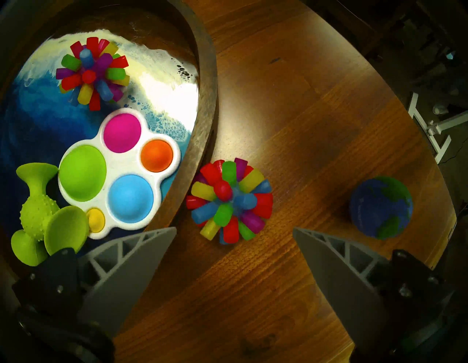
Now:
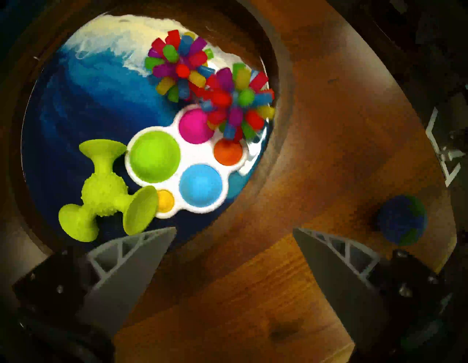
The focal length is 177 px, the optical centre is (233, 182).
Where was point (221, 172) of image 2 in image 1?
[151, 180]
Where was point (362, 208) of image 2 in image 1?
[329, 198]
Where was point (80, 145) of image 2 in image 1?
[17, 170]
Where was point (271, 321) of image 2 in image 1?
[238, 338]
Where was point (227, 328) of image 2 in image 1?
[191, 349]
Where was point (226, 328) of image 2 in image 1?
[190, 348]
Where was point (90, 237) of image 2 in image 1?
[36, 262]
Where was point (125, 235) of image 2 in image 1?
hidden
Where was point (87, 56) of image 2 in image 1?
[32, 82]
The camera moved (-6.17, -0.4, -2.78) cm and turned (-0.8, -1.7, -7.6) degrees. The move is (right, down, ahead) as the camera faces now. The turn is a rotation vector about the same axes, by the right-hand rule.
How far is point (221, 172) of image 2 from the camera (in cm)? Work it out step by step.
Match in image 1: (151, 180)
Lens distortion: small
Corrected for the turn = (151, 180) rotated by (0.8, 1.7, 7.6) degrees = (158, 167)
Parallax in x = 158 − 221 = -63 px
Pixels from centre = 158 − 233 = -75 px
Depth = (focal length × move right − pixels from centre × move ahead) ÷ parallax = (177 × (-6.17) − (-75) × (-2.78)) ÷ (-63) = (-1092.09 − 208.5) ÷ (-63) = -1300.59 ÷ (-63) = 20.6 cm
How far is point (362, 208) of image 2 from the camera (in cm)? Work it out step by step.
Match in image 1: (329, 198)
Lens distortion: too large to triangulate
Estimated depth ≈ 22.4 cm
